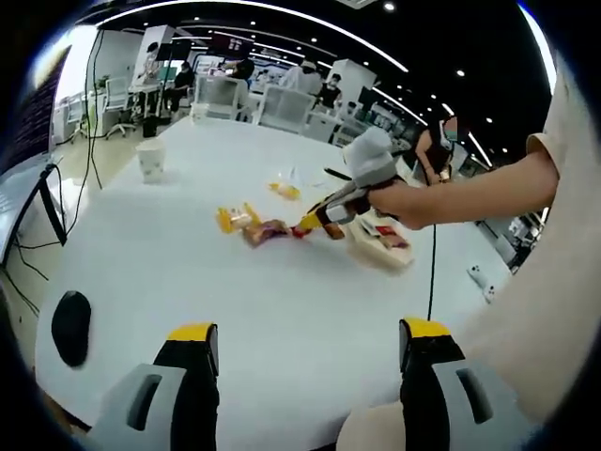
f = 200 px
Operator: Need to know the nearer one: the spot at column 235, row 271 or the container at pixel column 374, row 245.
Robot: the spot at column 235, row 271
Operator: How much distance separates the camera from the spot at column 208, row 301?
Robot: ~0.224 m
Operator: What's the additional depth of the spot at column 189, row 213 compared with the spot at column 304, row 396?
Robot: ~0.150 m
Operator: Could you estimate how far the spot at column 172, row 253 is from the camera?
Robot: ~0.250 m
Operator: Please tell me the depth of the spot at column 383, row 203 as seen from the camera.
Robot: ~0.267 m
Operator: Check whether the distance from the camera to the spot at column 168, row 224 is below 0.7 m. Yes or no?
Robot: yes
